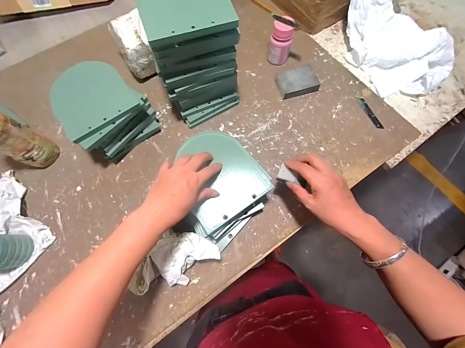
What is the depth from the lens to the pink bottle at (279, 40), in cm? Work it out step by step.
Edges: (284, 23), (275, 65)
Actual span parallel to the image plane ≈ 11.2 cm
Apparent span = √((284 − 275)² + (65 − 23)²) = 43 px
Focal length ≈ 200 px
Distance = focal length × actual span ÷ apparent span = 200 × 11.2 ÷ 43 = 52.1 cm
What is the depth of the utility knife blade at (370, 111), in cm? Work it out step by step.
Edges: (358, 97), (380, 128)
Actual span parallel to the image plane ≈ 9.8 cm
Apparent span = √((380 − 358)² + (128 − 97)²) = 38 px
Distance = focal length × actual span ÷ apparent span = 200 × 9.8 ÷ 38 = 51.6 cm
